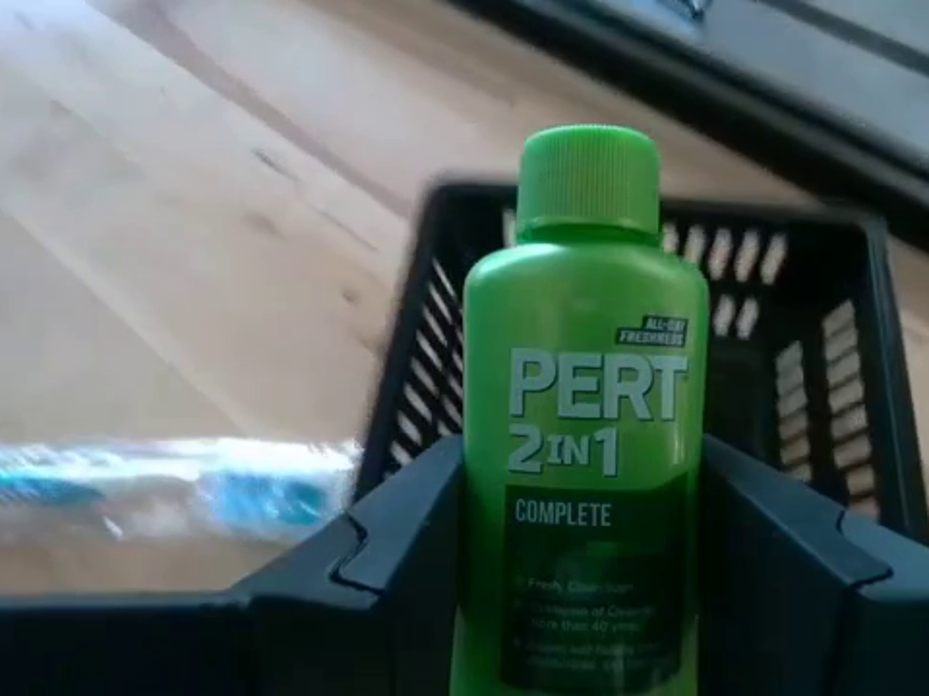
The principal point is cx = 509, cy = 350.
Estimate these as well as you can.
Relative to the point where the closed fingertips meet, find the position of the bright green little bottle along the camera axes x right, y down, z forward. Give the answer in centimeters. [-0.3, -0.8, -2.5]
